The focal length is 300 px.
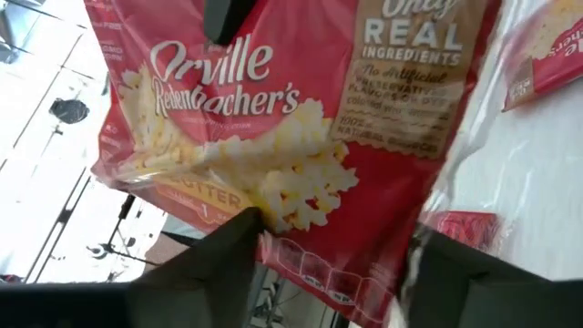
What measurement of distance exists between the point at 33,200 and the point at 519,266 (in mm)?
3239

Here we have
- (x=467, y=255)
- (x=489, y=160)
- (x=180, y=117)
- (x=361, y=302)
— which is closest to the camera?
(x=467, y=255)

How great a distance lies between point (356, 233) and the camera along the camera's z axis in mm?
85

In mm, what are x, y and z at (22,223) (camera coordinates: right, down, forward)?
(-2235, 466, 2405)

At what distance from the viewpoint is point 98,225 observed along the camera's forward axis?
262.5 cm

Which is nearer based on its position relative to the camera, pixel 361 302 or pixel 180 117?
pixel 361 302

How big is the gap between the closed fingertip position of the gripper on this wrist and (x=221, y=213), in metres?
0.04

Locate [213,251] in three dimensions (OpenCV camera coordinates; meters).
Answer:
(-0.019, 0.019, 0.068)

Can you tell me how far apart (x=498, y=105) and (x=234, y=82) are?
0.29 m

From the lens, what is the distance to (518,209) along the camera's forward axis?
227 mm

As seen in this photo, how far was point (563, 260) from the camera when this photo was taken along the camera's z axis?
0.19 m

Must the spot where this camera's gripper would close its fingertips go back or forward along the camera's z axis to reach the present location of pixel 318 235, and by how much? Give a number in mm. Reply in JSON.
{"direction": "back", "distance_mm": 18}

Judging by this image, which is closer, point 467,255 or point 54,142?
point 467,255

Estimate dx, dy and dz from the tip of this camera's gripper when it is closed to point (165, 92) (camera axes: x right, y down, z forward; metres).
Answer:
(-0.061, -0.049, 0.008)

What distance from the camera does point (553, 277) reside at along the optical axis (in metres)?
0.19

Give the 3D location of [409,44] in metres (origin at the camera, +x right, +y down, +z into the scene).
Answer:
(0.027, -0.028, 0.067)

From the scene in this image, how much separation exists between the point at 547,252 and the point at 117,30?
0.919 ft

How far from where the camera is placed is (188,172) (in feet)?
0.39

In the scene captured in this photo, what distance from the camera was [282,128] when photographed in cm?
8.9

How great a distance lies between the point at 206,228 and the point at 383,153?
0.277 feet

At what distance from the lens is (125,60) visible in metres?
0.13

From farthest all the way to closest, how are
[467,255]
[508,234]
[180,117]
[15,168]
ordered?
[15,168] > [508,234] > [180,117] > [467,255]

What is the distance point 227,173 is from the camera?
0.349 ft

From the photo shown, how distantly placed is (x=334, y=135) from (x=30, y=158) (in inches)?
127.10

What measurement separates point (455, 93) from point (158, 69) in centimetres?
10.5

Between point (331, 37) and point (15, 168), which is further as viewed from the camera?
point (15, 168)

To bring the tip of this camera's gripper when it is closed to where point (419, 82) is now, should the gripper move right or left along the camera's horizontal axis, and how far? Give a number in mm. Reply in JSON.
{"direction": "right", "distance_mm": 19}
